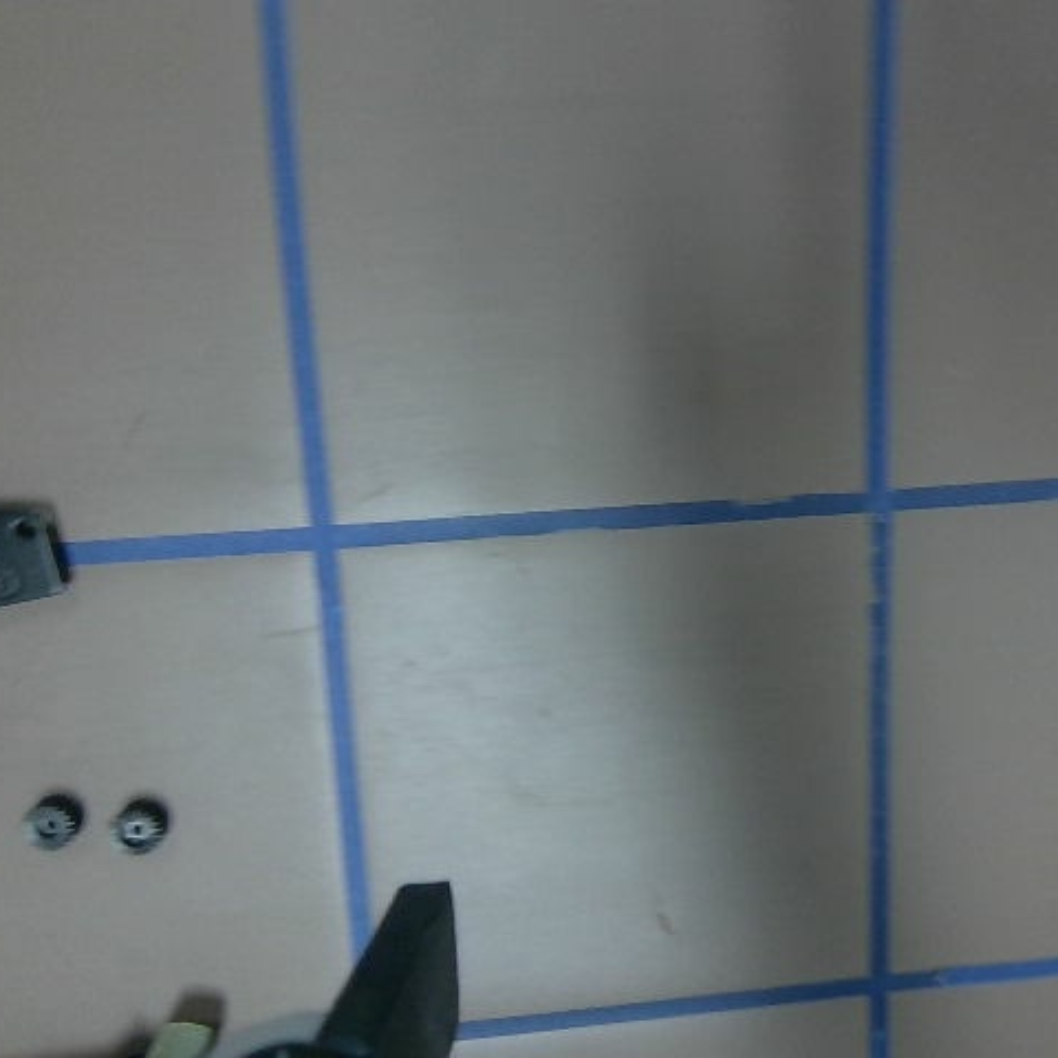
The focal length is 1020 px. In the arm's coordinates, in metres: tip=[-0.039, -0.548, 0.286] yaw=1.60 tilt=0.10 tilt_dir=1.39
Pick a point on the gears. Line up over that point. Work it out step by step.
Gears: pixel (54, 823)
Where the gripper would land: (645, 575)
Offset right in the image ≈ -0.257 m
Offset up in the image ≈ -0.099 m
Image right, in the arm's axes = (cos(yaw), sin(yaw)) = (cos(1.60), sin(1.60)) = (-0.029, 1.000)
Image up, in the arm's axes = (-sin(yaw), cos(yaw)) = (-1.000, -0.029)
Move = offset right × image right + offset up × image up = -0.257 × (-0.029, 1.000) + (-0.099) × (-1.000, -0.029) = (0.106, -0.254) m
Goal = tip + move = (-0.039, -0.548) + (0.106, -0.254) = (0.067, -0.802) m
Length of the move = √(0.106² + (-0.254)²) = 0.275 m
Lined up to begin with (within 0.02 m)? 0.275 ≥ 0.02, so no
